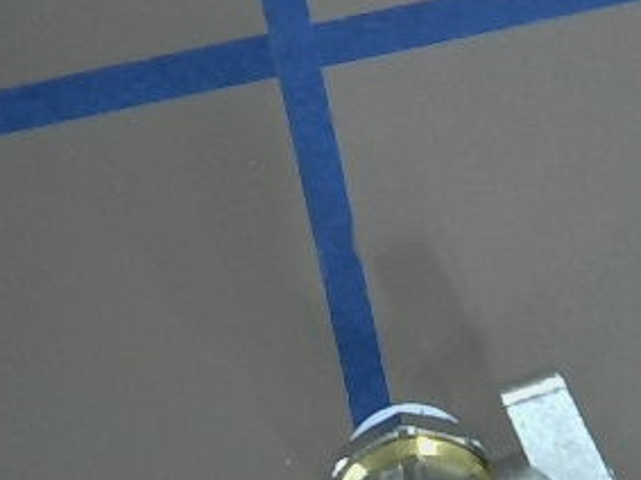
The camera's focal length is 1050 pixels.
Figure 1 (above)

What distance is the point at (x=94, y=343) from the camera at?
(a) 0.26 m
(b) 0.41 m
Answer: a
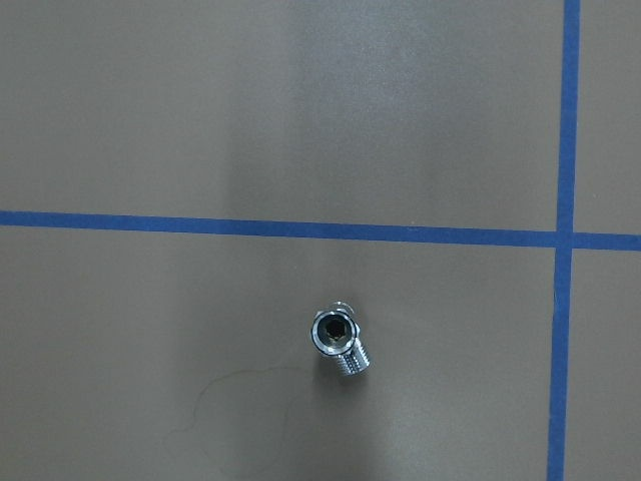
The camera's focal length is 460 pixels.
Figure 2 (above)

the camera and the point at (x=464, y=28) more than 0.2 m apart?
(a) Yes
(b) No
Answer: a
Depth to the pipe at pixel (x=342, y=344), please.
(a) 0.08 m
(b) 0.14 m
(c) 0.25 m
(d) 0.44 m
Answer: c
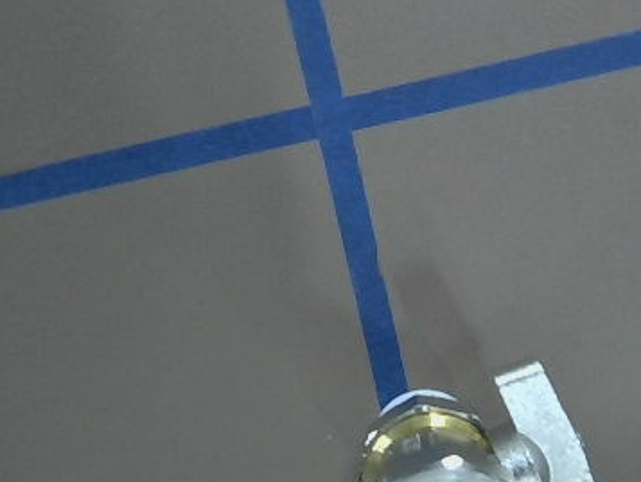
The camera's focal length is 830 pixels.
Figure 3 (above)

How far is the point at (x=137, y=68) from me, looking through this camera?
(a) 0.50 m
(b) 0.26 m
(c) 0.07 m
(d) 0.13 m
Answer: b
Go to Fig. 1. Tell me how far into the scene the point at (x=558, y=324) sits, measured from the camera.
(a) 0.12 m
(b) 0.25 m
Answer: b
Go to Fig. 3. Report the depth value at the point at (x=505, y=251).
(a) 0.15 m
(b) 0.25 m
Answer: b
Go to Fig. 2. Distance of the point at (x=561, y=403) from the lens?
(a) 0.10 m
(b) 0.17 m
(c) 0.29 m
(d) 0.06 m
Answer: c
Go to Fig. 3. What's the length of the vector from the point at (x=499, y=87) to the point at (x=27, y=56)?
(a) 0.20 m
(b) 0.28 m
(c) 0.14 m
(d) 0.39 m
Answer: c
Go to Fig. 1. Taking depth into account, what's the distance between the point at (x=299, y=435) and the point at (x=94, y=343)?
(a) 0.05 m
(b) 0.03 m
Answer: a
